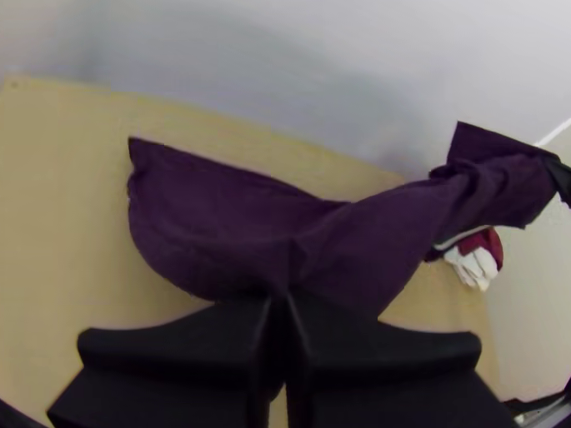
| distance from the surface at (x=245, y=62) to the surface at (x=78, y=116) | 304 mm |
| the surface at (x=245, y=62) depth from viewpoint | 472 mm |
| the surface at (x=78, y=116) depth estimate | 323 mm |
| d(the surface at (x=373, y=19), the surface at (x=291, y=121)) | 289 mm |
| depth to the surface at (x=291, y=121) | 616 mm |
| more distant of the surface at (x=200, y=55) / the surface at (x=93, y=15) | The surface at (x=200, y=55) |
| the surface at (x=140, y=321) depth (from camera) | 265 mm |
